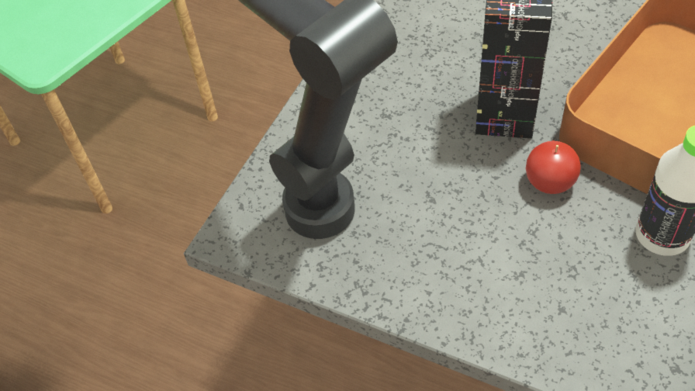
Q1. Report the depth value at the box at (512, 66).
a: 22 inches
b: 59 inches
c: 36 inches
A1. c

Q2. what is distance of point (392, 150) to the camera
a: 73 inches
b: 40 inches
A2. b

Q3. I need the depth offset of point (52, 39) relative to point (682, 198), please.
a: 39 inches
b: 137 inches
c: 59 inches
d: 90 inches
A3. a

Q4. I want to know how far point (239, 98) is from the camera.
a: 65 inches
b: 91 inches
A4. b

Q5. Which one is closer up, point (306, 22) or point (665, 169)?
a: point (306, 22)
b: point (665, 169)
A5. a

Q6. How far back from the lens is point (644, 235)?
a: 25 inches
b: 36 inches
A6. b

